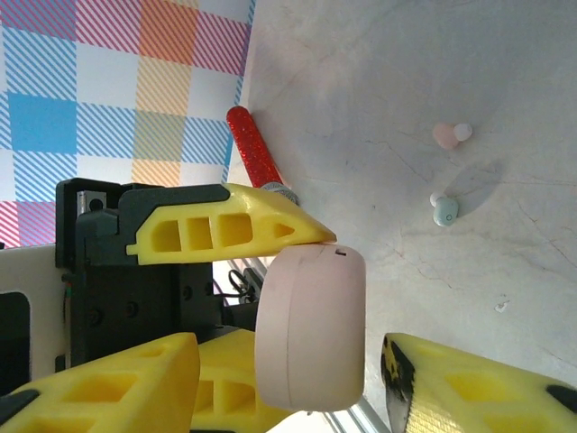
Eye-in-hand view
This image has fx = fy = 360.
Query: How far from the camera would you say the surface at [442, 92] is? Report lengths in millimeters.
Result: approximately 271 millimeters
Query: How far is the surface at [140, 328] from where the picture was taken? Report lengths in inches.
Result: approximately 5.5 inches
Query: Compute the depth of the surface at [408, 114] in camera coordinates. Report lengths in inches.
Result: approximately 11.8 inches
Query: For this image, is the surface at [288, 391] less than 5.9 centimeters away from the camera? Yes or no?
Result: no
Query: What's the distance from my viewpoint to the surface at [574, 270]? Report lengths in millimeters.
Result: approximately 198 millimeters
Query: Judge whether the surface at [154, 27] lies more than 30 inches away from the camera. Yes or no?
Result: no
